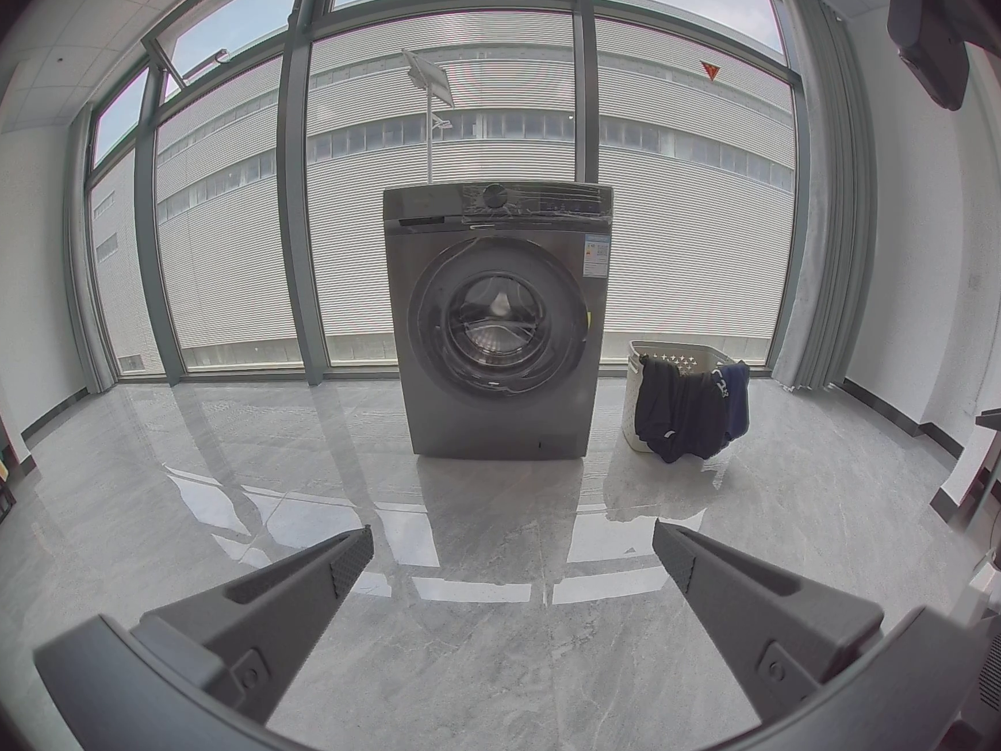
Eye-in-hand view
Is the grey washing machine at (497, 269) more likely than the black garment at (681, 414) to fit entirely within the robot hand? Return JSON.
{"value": "no"}

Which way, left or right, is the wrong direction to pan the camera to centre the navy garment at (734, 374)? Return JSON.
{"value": "left"}

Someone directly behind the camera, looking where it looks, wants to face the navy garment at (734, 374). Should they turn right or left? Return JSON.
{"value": "right"}

